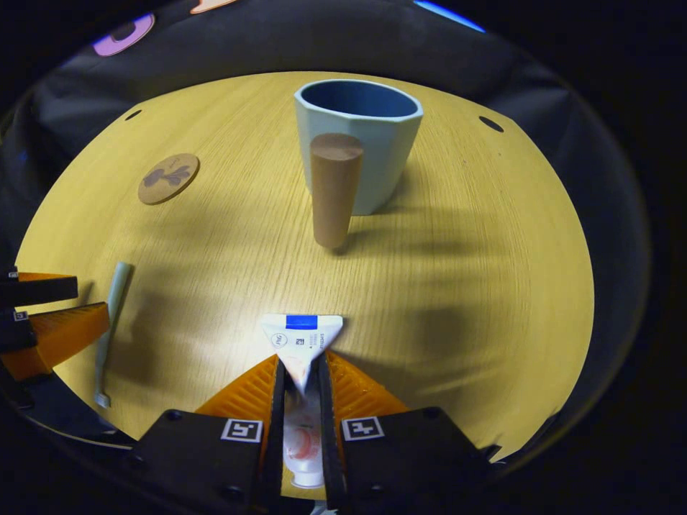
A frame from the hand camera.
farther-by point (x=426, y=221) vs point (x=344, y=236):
49 millimetres
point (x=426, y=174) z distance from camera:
208 millimetres
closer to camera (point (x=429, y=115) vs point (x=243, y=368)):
Point (x=243, y=368)
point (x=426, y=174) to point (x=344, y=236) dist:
137 millimetres
